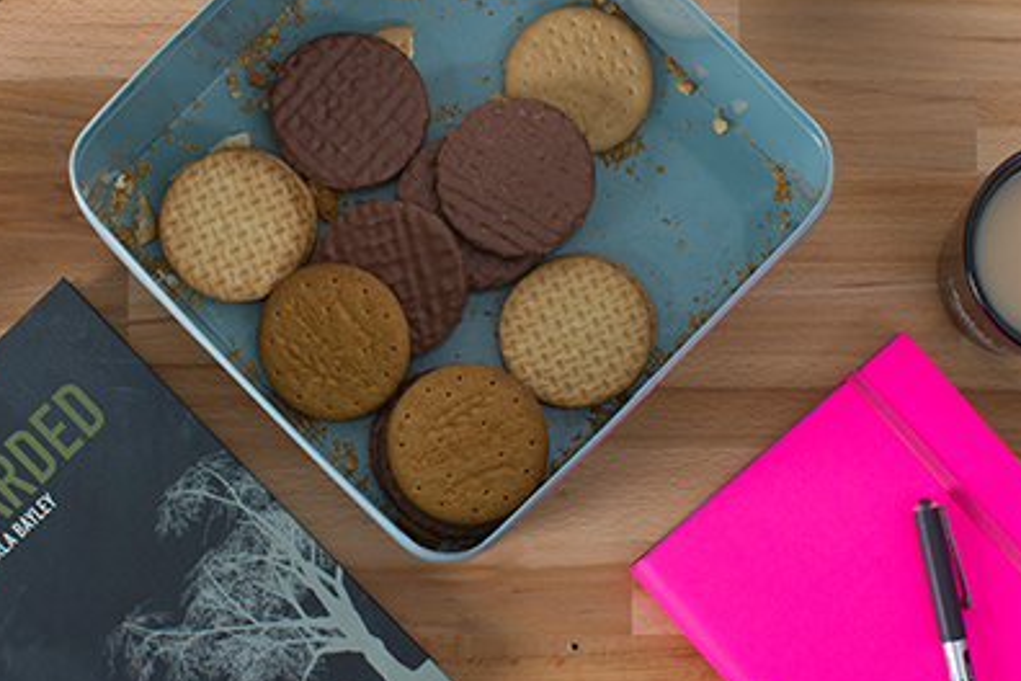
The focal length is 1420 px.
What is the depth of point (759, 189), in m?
0.589
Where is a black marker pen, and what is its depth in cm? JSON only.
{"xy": [957, 651], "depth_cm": 57.2}
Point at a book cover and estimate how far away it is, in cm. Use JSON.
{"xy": [122, 612], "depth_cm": 57.4}
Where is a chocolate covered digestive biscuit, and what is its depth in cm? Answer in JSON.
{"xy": [349, 109], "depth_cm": 58.6}
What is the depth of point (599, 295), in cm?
58.0
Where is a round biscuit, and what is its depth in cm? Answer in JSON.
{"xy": [467, 444], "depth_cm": 57.1}
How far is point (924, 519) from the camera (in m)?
0.577
